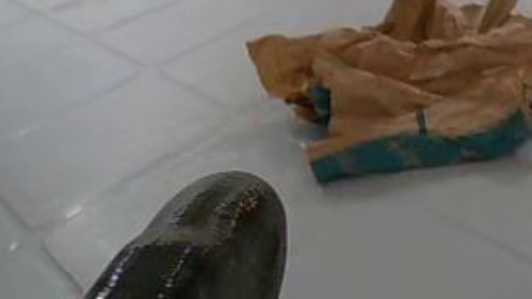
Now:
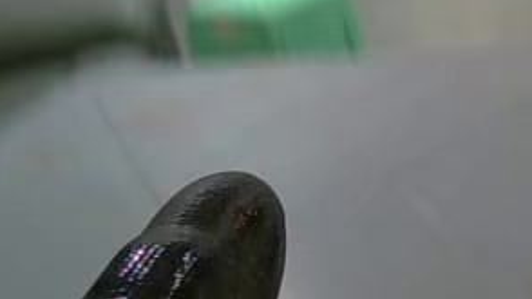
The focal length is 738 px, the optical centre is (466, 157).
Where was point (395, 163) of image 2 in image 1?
[285, 0]
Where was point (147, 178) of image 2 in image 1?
[78, 35]
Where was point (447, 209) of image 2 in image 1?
[329, 14]
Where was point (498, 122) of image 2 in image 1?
out of view
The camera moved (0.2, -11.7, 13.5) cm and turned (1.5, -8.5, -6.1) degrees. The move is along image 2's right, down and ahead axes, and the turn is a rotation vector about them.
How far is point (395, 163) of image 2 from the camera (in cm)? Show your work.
Match in image 1: (285, 0)
Lens distortion: small
Corrected for the turn = (285, 0) rotated by (-1.5, 8.5, 6.1) degrees = (414, 11)
Disparity in y = 11 - 163 = -152 px
Pixels from centre = 11 - 157 = -146 px
Depth = (focal length * move down - pixels from centre * move ahead) / disparity = (738 * (-11.7) - (-146) * 13.5) / (-152) = (-8634.6 - (-1971)) / (-152) = -6663.6 / (-152) = 43.8 cm
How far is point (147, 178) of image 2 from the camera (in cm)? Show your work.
Match in image 1: (78, 35)
Lens distortion: small
Corrected for the turn = (78, 35) rotated by (-1.5, 8.5, 6.1) degrees = (222, 29)
Disparity in y = 29 - 178 = -149 px
Pixels from centre = 29 - 157 = -128 px
Depth = (focal length * move down - pixels from centre * move ahead) / disparity = (738 * (-11.7) - (-128) * 13.5) / (-149) = (-8634.6 - (-1728)) / (-149) = -6906.6 / (-149) = 46.4 cm
